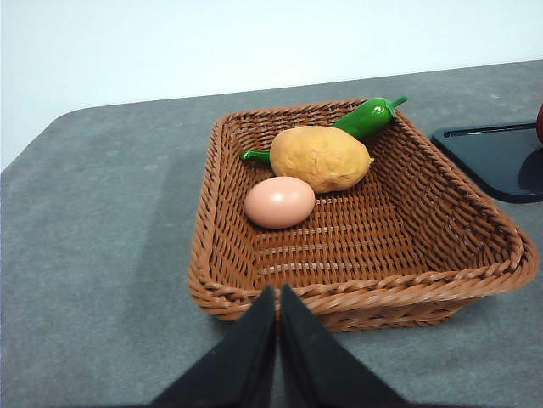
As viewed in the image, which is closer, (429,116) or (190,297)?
(190,297)

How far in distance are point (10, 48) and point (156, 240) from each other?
1.620 feet

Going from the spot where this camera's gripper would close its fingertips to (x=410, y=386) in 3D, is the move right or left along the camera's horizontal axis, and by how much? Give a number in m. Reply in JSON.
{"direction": "right", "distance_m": 0.074}

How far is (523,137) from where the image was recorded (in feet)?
1.536

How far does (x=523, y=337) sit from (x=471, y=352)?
37 mm

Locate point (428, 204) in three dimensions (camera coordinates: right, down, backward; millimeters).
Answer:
(118, 0, -304)

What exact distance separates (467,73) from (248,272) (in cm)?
62.7

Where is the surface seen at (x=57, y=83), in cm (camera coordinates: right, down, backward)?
(-36.7, -20.1, -64.5)

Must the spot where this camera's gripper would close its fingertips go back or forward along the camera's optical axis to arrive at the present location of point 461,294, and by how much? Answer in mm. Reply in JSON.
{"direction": "forward", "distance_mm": 72}

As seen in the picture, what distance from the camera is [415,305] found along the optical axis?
0.223 meters

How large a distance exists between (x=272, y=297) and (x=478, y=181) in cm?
35.0

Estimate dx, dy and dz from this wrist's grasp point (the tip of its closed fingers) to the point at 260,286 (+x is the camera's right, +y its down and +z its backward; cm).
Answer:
(-1.3, 3.0, -15.4)

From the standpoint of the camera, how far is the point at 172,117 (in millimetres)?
611

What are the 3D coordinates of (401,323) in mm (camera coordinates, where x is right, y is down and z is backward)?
(79, 75, -245)

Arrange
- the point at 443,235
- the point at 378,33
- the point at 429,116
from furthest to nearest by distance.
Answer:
the point at 378,33, the point at 429,116, the point at 443,235

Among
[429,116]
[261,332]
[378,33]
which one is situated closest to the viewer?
[261,332]

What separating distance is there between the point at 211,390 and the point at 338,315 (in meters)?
0.161

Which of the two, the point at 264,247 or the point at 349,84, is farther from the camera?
the point at 349,84

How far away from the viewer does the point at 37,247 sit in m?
0.346

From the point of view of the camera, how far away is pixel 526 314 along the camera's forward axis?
0.255m

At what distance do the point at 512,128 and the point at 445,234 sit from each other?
0.302 metres

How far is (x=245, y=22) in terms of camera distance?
0.635 metres

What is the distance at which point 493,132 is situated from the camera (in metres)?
0.485

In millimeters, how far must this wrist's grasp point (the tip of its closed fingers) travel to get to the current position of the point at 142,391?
152

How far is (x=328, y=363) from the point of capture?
78mm

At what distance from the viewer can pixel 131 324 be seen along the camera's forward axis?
0.878ft

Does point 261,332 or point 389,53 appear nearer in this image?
point 261,332
